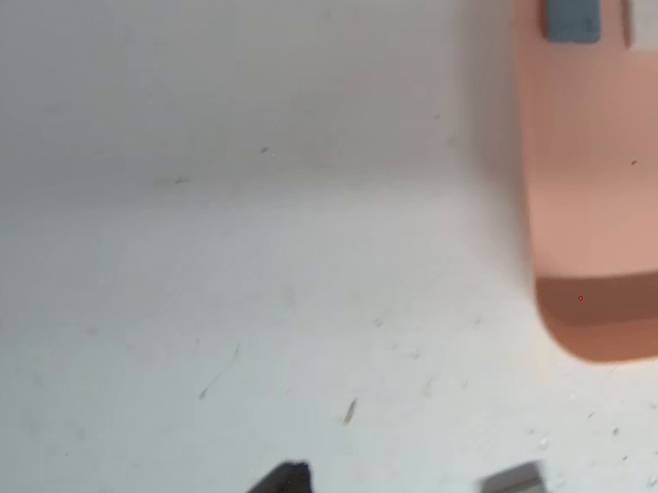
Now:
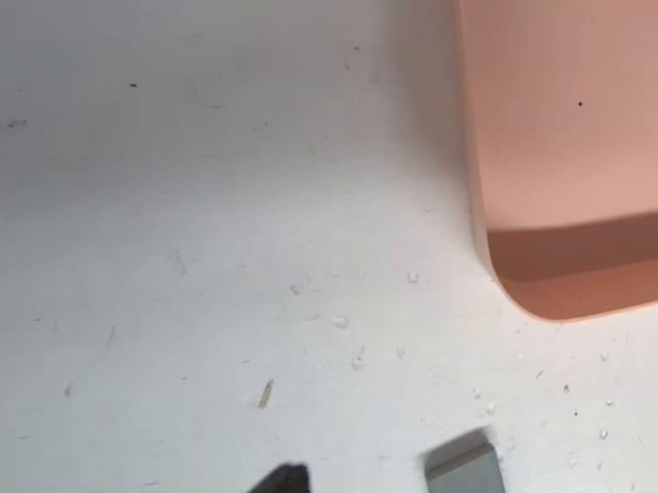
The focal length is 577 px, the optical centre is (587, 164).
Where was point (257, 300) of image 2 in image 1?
[347, 329]
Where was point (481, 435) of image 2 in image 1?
[533, 468]
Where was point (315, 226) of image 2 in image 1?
[396, 268]
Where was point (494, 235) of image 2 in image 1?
[542, 281]
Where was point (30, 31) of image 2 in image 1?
[195, 108]
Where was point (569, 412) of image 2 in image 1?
[618, 455]
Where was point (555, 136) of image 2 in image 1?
[609, 192]
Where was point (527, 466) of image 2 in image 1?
out of view
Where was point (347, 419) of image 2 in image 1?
[415, 441]
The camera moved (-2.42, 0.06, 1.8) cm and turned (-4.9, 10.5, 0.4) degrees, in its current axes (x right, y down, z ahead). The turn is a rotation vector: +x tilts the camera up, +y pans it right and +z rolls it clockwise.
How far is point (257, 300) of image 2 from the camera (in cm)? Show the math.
Same point in image 1: (347, 329)
Lens distortion: small, but non-square pixels can throw off triangulation
Depth by eye ≈ 19.0 cm
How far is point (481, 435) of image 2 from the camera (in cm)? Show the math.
Same point in image 1: (533, 468)
Lens distortion: small, but non-square pixels can throw off triangulation
Depth by eye ≈ 21.5 cm
